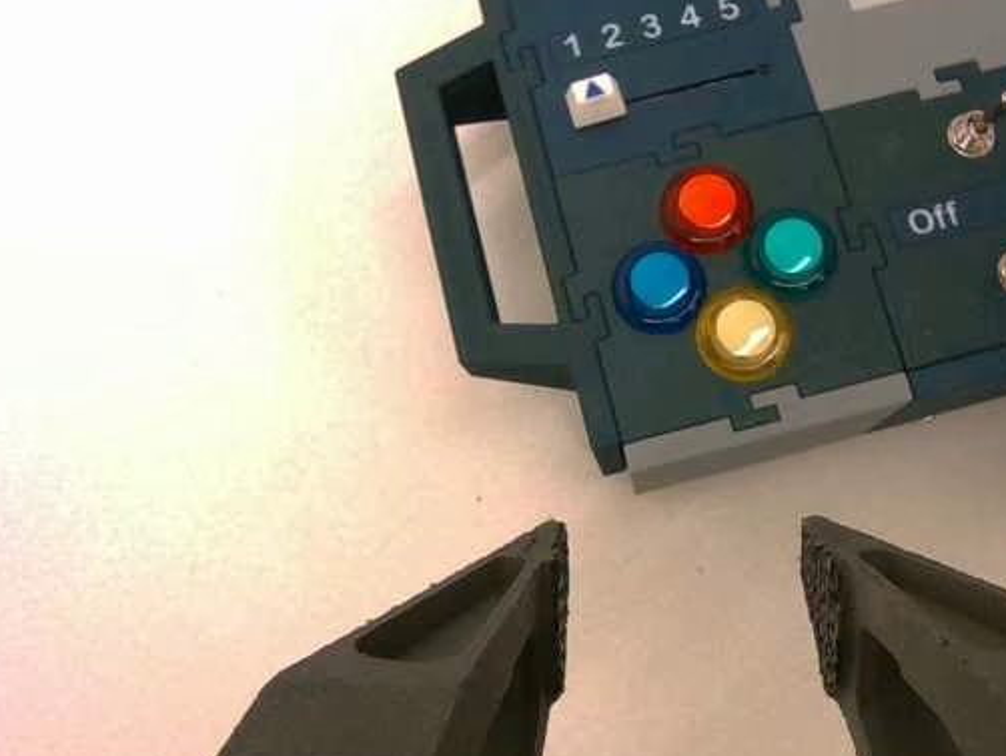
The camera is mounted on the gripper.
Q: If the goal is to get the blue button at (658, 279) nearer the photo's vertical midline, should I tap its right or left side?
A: right
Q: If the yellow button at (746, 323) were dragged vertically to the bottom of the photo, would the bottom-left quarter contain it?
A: no
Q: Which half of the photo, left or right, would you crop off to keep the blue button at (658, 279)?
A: left
